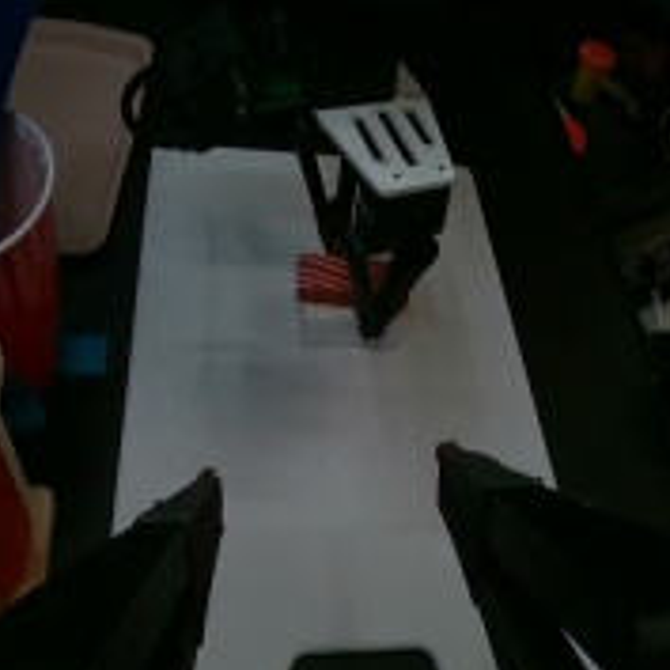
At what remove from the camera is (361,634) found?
313 mm

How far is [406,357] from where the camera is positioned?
41.4 centimetres

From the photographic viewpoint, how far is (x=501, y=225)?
1.645 feet

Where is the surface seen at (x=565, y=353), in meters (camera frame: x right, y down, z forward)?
(0.169, 0.011, 0.439)

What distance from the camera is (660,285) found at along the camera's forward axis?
0.994 metres

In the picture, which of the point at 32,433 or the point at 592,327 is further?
the point at 592,327

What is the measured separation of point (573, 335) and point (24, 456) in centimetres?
38.1

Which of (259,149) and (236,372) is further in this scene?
(259,149)

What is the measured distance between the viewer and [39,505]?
31.6 cm

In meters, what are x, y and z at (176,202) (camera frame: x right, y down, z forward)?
(-0.121, -0.076, 0.456)

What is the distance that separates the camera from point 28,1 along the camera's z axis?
293 mm

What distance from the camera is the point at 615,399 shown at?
42.5 cm

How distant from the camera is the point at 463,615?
0.327m

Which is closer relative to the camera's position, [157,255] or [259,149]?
[157,255]

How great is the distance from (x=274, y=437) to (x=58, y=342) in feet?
0.457

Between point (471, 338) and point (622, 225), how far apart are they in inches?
22.03

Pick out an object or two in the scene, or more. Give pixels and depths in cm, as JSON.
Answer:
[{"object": "white board", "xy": [289, 471], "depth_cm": 35.6}]

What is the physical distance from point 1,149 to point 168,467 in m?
0.161
